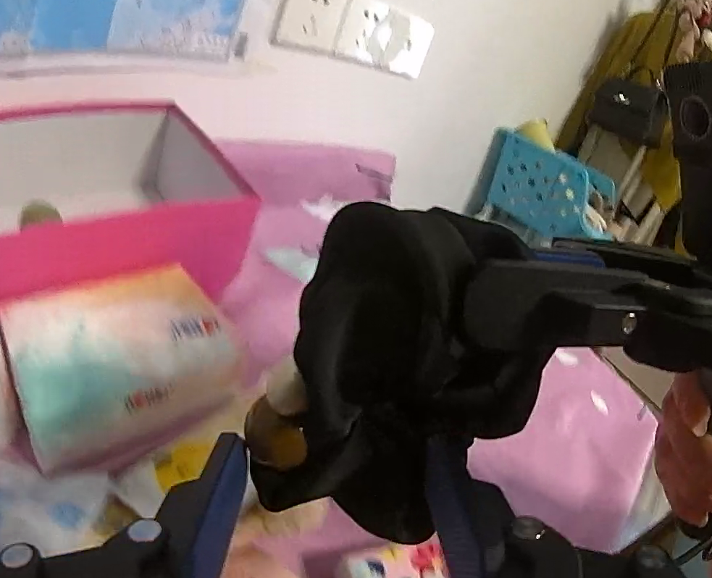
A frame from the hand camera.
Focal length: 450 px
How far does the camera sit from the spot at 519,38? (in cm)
71.2 centimeters
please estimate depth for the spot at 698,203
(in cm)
14.0 centimeters
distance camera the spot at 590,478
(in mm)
316 millimeters
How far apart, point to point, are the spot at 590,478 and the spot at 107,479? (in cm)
35.7 centimeters
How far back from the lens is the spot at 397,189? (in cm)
76.4 centimeters
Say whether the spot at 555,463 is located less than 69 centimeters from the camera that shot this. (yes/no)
yes
